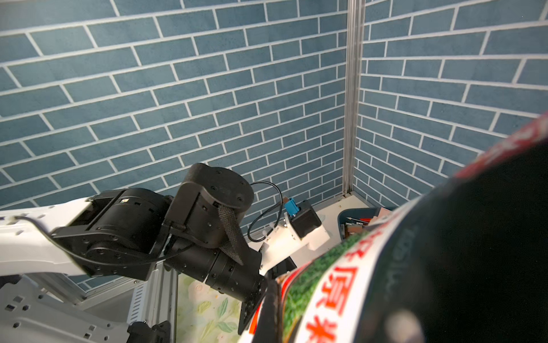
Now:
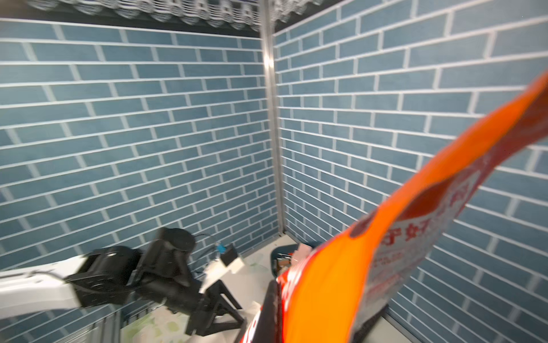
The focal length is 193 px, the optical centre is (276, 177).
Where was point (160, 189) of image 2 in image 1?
[208, 127]
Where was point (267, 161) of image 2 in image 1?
[338, 97]
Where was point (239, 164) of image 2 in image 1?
[302, 99]
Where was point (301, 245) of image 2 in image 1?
[381, 210]
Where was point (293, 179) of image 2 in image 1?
[375, 121]
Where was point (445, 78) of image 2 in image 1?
out of view
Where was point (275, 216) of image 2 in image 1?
[339, 172]
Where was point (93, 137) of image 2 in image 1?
[124, 50]
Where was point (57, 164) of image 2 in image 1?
[91, 86]
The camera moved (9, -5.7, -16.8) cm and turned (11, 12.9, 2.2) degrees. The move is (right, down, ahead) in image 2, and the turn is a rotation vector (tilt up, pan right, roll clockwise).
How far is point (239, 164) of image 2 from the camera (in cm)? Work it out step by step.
Match in image 1: (302, 99)
Lens distortion: small, but non-square pixels can throw off triangulation
Depth ≈ 81.4 cm
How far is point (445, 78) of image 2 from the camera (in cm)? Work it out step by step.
Match in image 1: out of view, so can't triangulate
Depth ≈ 36.7 cm
